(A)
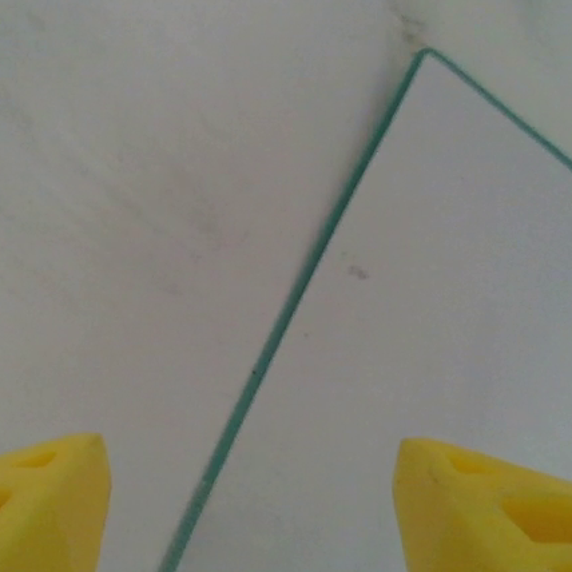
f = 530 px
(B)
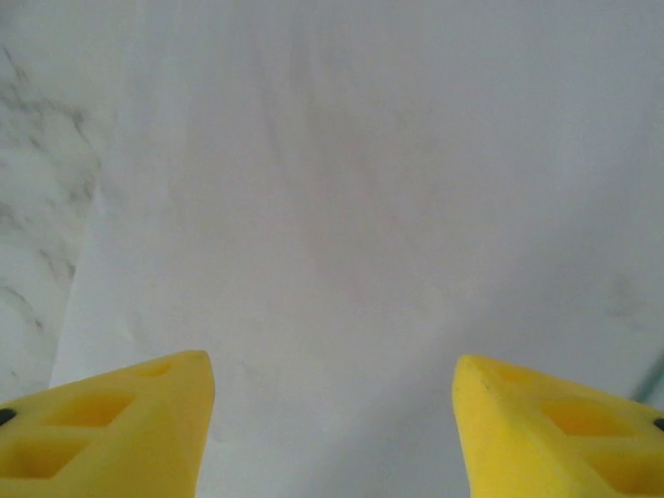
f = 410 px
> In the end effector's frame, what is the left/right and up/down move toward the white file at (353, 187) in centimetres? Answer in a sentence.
The alignment correction needed for the white file at (353, 187) in the end effector's frame is 0.6 centimetres to the right and 1.5 centimetres up.
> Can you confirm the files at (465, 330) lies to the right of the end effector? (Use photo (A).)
yep
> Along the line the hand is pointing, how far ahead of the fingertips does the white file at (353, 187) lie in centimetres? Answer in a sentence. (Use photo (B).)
Looking down the gripper's axis, the fingertips are behind the white file at (353, 187) by 8.0 centimetres.
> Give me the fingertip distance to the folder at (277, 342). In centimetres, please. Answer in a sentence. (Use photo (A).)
The gap between the jaw tips and the folder at (277, 342) is about 6.0 centimetres.
